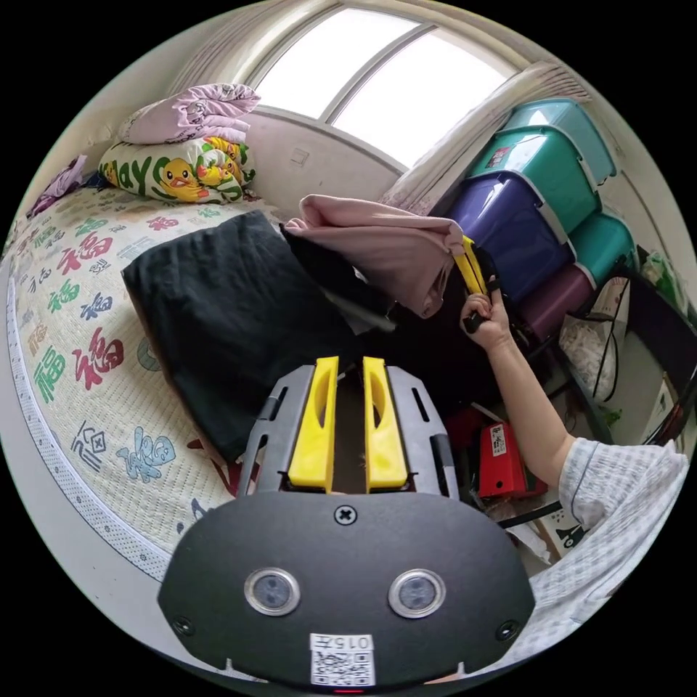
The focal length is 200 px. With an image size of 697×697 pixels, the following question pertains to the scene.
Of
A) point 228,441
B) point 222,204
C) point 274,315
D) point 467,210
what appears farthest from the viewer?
point 222,204

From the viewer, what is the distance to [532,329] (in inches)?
23.88

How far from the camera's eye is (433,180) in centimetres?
68.8

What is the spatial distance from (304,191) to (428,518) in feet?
4.582

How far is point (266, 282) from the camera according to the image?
367mm

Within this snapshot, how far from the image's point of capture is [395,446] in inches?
2.79

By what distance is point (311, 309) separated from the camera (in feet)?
1.335

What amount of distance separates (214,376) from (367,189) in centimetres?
120.1

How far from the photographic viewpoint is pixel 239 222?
37.4cm

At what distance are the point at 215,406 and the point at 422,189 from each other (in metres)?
1.119

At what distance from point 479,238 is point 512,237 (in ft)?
0.417

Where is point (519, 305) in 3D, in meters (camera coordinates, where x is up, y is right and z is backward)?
(0.210, 0.703, -0.659)

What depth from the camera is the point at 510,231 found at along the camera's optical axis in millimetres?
475

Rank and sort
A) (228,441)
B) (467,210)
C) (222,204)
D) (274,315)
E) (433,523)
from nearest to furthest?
(433,523), (228,441), (274,315), (467,210), (222,204)

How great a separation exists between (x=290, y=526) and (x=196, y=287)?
0.402 m

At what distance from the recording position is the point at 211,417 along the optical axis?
27.2 centimetres

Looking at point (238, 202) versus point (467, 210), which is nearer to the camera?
point (467, 210)

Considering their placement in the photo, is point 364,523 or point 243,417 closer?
point 364,523

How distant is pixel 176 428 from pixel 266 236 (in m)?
0.443

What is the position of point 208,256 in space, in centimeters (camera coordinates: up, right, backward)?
(19.4, -27.8, -31.5)

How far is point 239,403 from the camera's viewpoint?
0.979 feet

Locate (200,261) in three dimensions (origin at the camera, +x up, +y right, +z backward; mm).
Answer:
(181, -288, -305)

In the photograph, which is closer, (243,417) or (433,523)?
(433,523)
